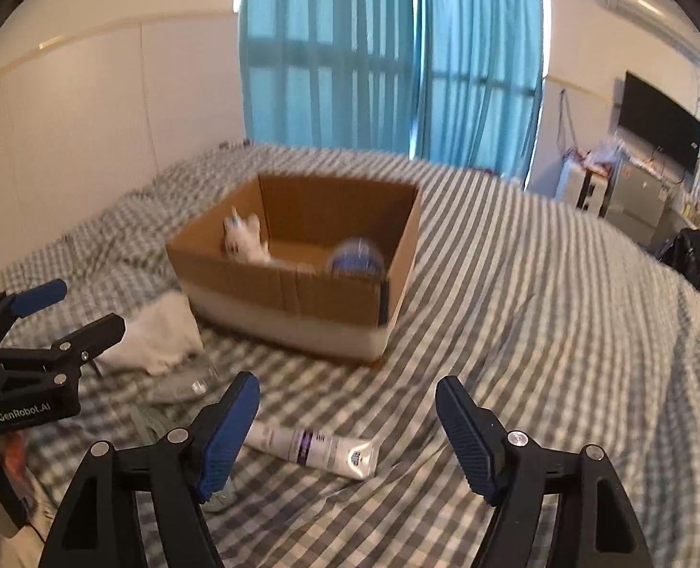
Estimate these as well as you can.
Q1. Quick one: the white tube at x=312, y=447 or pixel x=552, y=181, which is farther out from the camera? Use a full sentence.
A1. Of pixel x=552, y=181 and the white tube at x=312, y=447, the one sitting further away is pixel x=552, y=181.

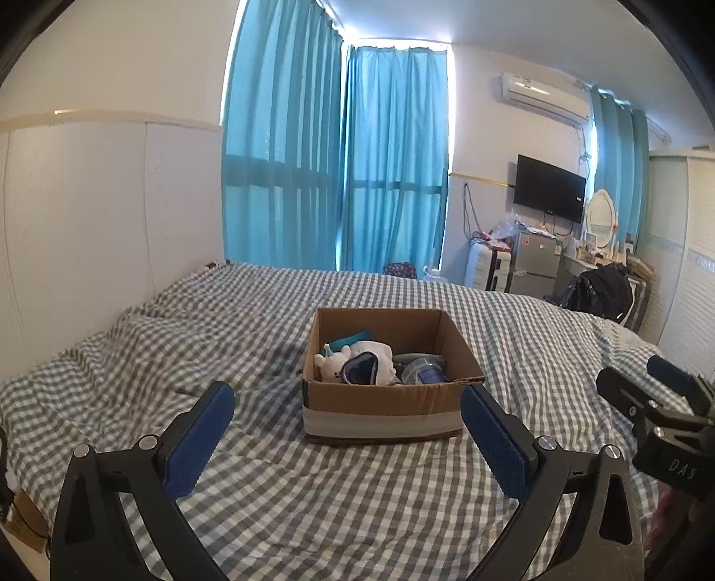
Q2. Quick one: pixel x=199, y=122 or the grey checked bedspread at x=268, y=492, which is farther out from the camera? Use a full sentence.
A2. Of the grey checked bedspread at x=268, y=492 and pixel x=199, y=122, the one sitting further away is pixel x=199, y=122.

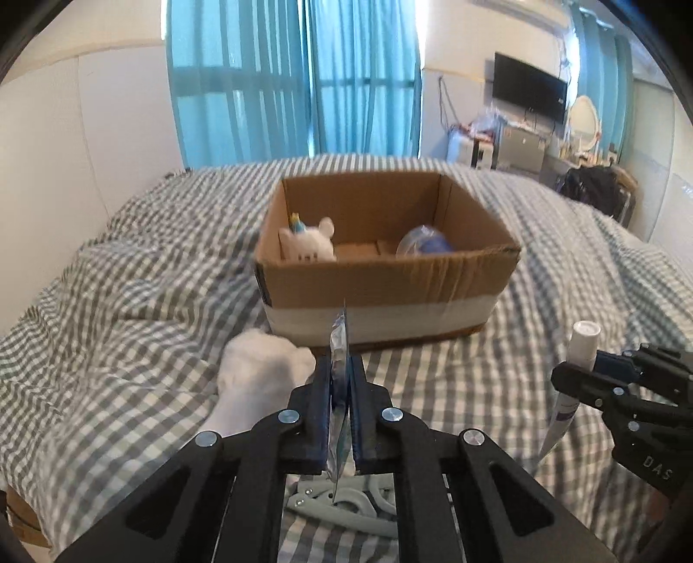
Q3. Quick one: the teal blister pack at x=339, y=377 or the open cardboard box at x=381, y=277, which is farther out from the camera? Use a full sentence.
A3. Of the open cardboard box at x=381, y=277 and the teal blister pack at x=339, y=377, the one sitting further away is the open cardboard box.

